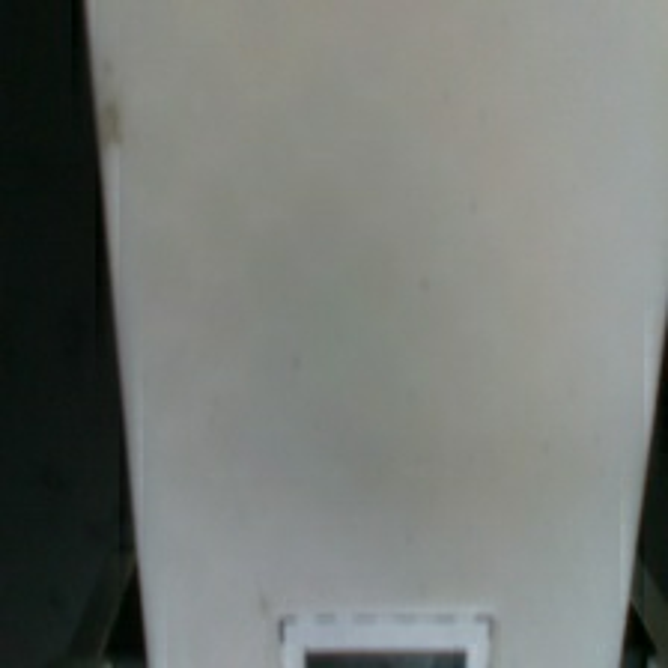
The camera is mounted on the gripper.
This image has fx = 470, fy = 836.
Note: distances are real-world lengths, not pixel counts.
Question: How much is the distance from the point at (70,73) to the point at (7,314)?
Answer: Close to 2.7 inches.

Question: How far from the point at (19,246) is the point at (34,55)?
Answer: Approximately 1.9 inches.

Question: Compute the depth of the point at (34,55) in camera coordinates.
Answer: I'd estimate 7.9 inches.

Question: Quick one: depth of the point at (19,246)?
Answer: Maybe 8.3 inches.

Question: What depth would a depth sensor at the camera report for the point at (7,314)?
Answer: Estimated at 8.5 inches.

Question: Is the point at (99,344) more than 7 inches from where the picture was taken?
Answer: Yes.

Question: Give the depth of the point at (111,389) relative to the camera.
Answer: 8.9 inches.

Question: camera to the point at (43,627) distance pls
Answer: Roughly 9.5 inches from the viewpoint.

